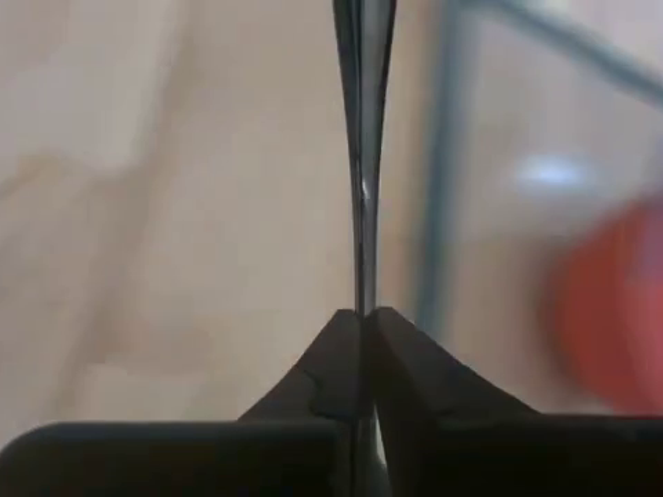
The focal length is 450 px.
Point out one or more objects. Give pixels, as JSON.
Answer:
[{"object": "thin metal utensil", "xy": [363, 126]}]

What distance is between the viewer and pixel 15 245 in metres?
0.169

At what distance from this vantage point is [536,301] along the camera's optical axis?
0.275 metres

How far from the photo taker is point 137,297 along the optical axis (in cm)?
18.4

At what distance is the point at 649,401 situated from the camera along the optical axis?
0.208m

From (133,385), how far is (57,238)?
0.218 feet

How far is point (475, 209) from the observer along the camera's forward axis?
0.880 ft

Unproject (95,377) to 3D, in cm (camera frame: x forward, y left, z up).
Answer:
(17.2, 9.2, -5.1)

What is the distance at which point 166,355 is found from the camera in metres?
0.184

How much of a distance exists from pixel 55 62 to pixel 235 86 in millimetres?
77

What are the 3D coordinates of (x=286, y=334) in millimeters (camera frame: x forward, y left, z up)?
(207, 21, -40)

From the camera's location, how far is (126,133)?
0.194 metres

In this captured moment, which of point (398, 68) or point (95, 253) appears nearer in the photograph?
point (95, 253)

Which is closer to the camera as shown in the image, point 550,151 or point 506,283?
point 506,283

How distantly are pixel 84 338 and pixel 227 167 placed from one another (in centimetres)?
9.5

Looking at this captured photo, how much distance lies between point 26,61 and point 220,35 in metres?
0.086

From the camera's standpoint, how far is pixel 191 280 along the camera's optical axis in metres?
0.194

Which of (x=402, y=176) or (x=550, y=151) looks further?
(x=550, y=151)
